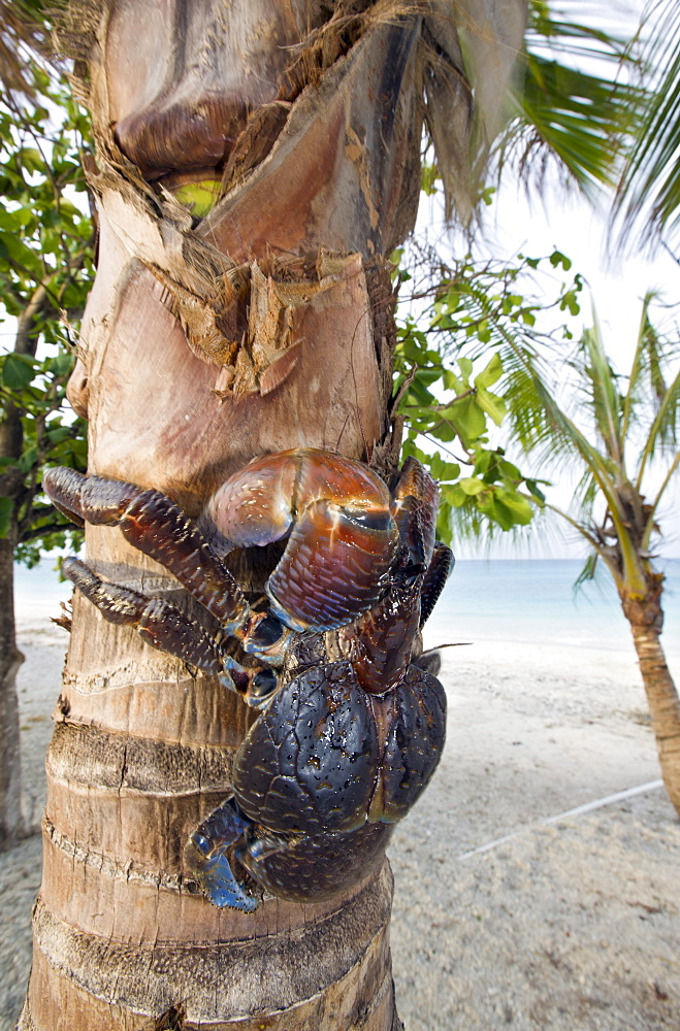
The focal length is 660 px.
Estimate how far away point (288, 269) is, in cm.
47.1
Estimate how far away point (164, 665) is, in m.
0.496
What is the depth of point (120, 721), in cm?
48.8
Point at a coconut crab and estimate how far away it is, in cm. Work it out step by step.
Pixel: (294, 656)
Endpoints: (254, 461), (347, 885)
Span in the image = √((347 − 254)² + (885 − 461)²) = 434 px
Actual span ≈ 32.0 cm
Distance = focal length × actual span / span in the image = 660 × 32.0 / 434 = 48.7 cm
